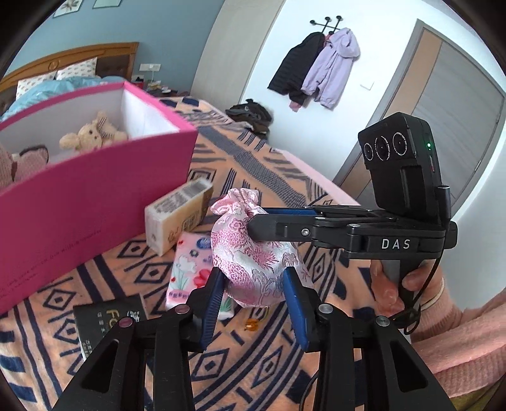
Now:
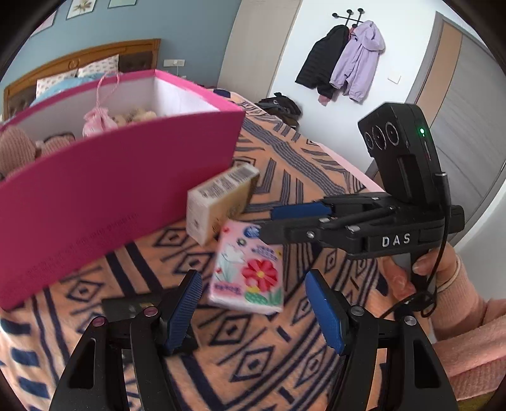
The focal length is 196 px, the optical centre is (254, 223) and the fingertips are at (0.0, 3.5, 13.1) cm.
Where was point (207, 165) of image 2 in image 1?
[163, 181]
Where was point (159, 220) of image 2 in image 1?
[122, 233]
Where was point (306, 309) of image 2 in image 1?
[260, 314]
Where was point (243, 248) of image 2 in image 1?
[195, 259]
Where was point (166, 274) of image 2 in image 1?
[129, 283]
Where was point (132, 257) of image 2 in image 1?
[99, 268]
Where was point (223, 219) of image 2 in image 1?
[179, 232]
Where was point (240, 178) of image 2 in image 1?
[193, 193]
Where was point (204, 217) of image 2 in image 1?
[159, 231]
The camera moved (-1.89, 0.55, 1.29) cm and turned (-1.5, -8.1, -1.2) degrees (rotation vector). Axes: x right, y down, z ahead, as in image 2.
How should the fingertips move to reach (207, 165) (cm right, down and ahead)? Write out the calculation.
Same point in image 1: (163, 181)
Lens distortion: too large to triangulate
Depth by eye ≈ 15.7 cm
Right of the camera ≈ -4.0 cm
Down from the camera ≈ -4.9 cm
Offset = (right, down, depth) − fingertips = (-4.0, -4.9, 15.7) − (0.0, 3.5, 13.1) = (-4.0, -8.4, 2.6) cm
Would closing now pinch that exact spot? no
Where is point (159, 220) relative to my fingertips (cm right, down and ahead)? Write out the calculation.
Same point in image 1: (122, 233)
Lens distortion: too large to triangulate
Depth by eye ≈ 16.2 cm
Right of the camera ≈ -8.6 cm
Down from the camera ≈ -0.3 cm
Offset = (right, down, depth) − fingertips = (-8.6, -0.3, 16.2) − (0.0, 3.5, 13.1) = (-8.6, -3.8, 3.1) cm
Would closing now pinch that exact spot? no
